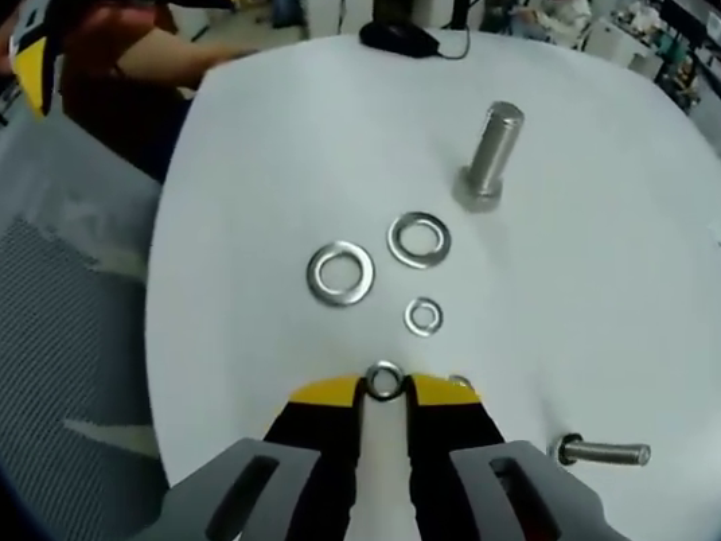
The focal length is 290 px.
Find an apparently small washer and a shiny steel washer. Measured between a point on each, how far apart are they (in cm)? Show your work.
Apparently small washer: pixel (421, 303), depth ≈ 14.3 cm
Shiny steel washer: pixel (338, 249), depth ≈ 15.8 cm
Offset in the image plane ≈ 5.2 cm
Depth offset = 15.8 − 14.3 = 1.5 cm
Straight-line distance = √(offset in the image plane² + depth offset²) = √(5.2² + 1.5²) = 5.4 cm
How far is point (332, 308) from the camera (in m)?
0.14
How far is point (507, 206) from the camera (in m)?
0.17
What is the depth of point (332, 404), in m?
0.08
